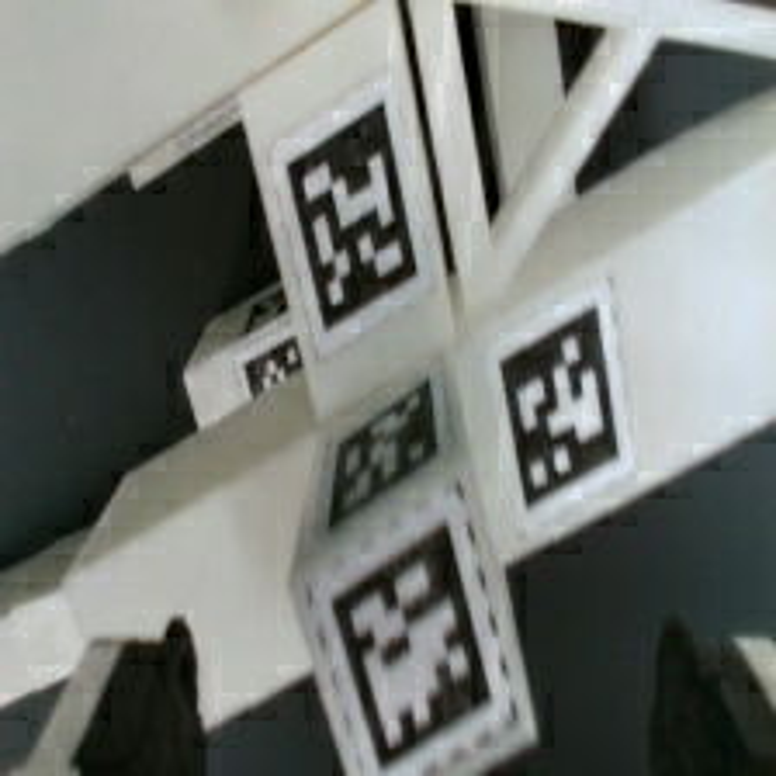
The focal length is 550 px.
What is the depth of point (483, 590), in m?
0.087
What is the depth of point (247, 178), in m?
0.205
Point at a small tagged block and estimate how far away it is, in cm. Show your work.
Pixel: (400, 587)
Edges: (303, 616), (496, 560)
Apparent size = √((496 - 303)² + (616 - 560)²) = 201 px
Actual size ≈ 3.1 cm
Distance from the camera = focal length × actual size / apparent size = 550 × 3.1 / 201 = 8.5 cm
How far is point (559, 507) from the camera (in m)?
0.121
